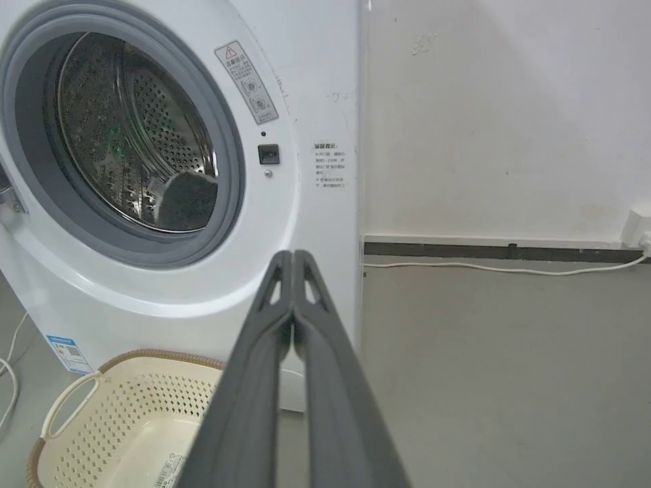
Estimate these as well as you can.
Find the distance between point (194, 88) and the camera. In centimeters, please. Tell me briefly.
It's roughly 32.6cm from the lens.
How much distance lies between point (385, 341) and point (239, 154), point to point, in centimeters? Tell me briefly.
Just about 54.7cm.
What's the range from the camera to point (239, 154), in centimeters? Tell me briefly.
Approximately 36.8cm.
